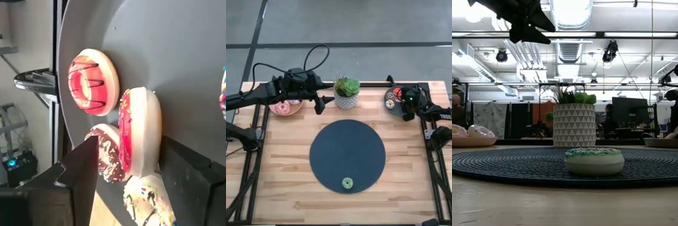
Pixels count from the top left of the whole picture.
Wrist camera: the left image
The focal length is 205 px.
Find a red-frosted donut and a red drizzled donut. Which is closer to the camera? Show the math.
Red-frosted donut: pixel (138, 128), depth ~ 10.1 cm
Red drizzled donut: pixel (93, 81), depth ~ 13.8 cm
Depths: 10.1 < 13.8
Closer to the camera: red-frosted donut
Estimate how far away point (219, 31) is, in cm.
8.6
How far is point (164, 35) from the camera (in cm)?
10.6
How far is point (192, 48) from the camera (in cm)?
9.7
